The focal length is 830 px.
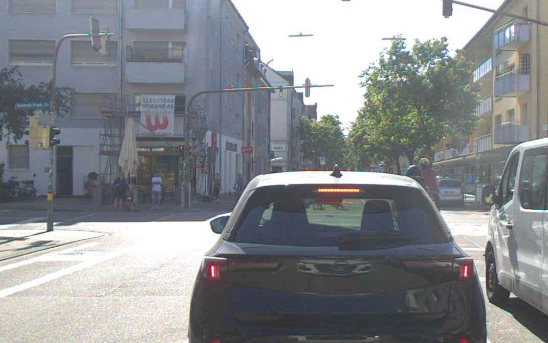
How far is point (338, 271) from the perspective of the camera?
4539 millimetres

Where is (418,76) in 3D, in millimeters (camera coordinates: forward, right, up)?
(52182, 9208, 5791)

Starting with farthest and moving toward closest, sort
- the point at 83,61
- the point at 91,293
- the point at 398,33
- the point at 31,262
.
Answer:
1. the point at 398,33
2. the point at 83,61
3. the point at 31,262
4. the point at 91,293

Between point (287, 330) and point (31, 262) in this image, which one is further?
point (31, 262)

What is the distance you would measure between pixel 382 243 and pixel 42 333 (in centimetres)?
500

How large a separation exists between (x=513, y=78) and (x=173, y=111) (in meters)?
19.3

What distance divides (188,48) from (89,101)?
631cm

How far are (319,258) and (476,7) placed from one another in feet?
62.4

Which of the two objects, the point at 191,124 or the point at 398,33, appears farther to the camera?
the point at 398,33

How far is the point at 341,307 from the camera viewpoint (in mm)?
4401

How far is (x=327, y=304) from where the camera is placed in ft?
14.6

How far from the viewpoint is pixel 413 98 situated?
172 ft

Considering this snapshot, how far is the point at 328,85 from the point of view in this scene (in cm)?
3987

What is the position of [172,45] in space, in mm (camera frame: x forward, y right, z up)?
(47786, -5731, 6817)

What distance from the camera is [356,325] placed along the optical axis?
4426 mm

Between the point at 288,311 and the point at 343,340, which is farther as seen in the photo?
the point at 288,311

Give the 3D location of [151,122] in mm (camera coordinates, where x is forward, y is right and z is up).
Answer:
(45193, -6499, 2510)

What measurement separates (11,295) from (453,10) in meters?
14.4

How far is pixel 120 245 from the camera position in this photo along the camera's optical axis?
19.0 m

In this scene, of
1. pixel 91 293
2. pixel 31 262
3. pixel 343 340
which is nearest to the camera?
pixel 343 340

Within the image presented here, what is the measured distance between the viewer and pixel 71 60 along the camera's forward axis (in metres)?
48.2

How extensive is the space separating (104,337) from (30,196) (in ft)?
136

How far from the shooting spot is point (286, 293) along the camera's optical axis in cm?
460
